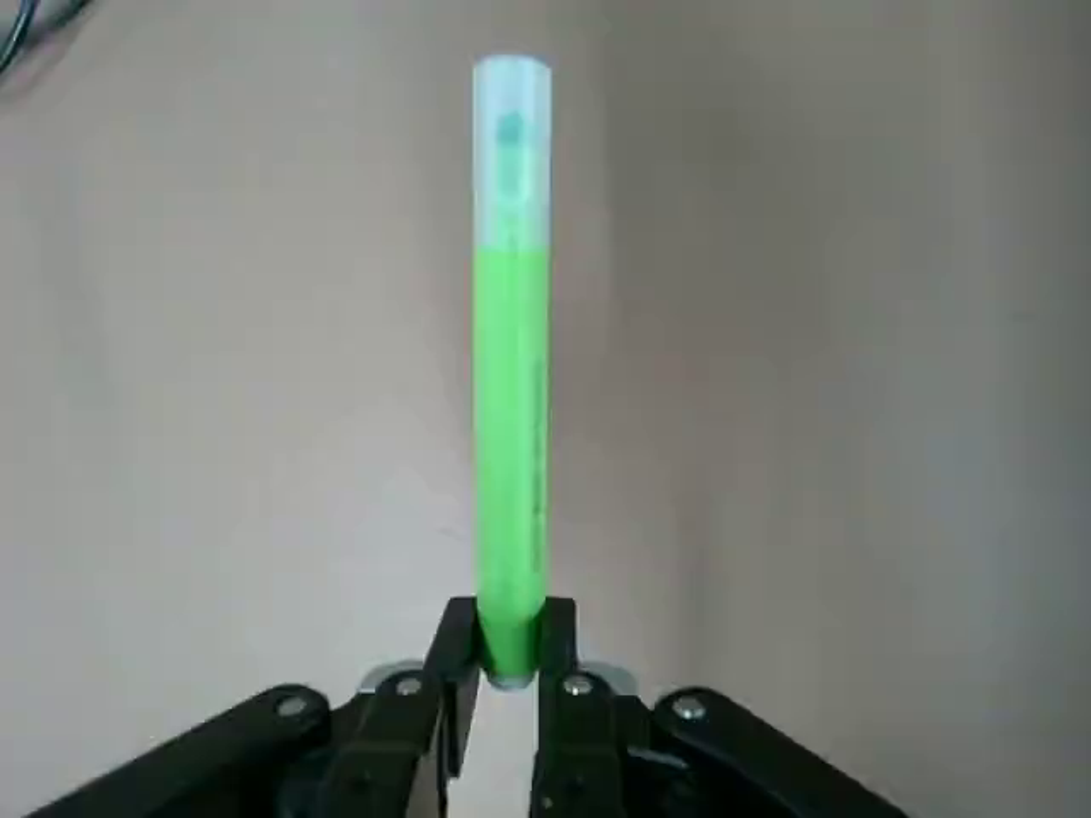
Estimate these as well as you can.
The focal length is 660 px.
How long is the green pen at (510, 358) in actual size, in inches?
~5.0 inches.
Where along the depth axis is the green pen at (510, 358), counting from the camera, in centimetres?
~13.2 centimetres.
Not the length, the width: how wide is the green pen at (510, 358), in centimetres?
~1.6 centimetres.
